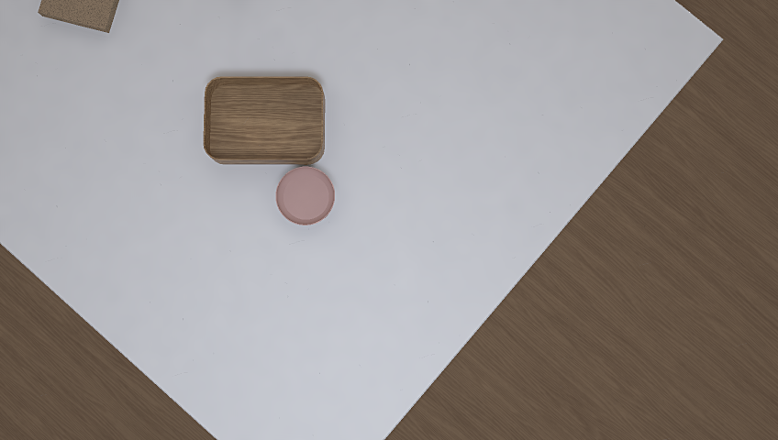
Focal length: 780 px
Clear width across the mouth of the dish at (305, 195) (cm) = 8.2
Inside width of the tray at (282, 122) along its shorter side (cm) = 11.6
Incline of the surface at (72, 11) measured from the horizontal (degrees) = 0
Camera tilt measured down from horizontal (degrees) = 84
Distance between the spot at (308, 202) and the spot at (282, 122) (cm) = 12.4
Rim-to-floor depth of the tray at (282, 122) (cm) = 3.3
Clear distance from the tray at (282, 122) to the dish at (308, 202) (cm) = 0.6
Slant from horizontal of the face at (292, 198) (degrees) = 0
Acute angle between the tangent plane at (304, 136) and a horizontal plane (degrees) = 0
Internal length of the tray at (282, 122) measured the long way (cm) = 16.4
